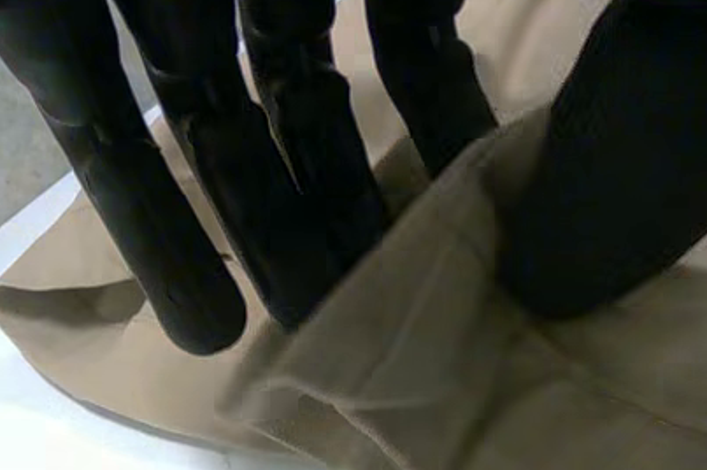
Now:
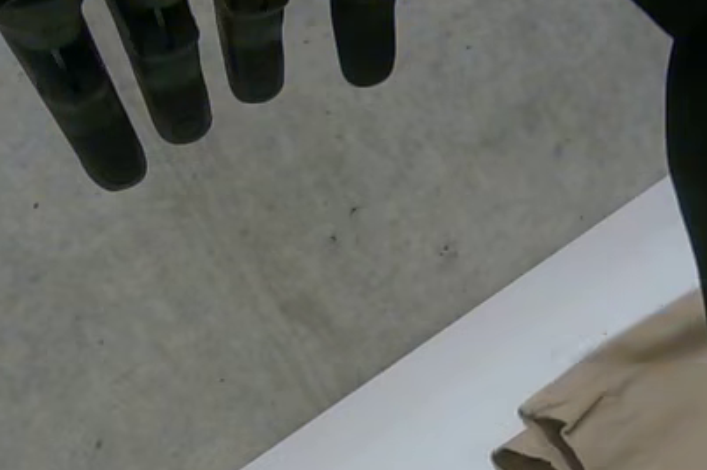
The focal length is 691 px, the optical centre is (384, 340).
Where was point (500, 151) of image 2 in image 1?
out of view
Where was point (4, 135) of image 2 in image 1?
out of view
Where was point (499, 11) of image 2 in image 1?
out of view
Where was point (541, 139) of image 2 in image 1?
out of view
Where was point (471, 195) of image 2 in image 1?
out of view
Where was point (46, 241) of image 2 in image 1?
out of view
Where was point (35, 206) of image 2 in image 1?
out of view
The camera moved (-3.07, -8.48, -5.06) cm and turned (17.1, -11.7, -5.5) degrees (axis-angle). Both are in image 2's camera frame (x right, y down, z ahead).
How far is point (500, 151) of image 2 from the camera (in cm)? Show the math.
In image 1: out of view, so can't triangulate
Estimated depth ≈ 81.4 cm
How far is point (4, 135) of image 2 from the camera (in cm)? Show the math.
In image 1: out of view, so can't triangulate
Estimated depth ≈ 61.5 cm
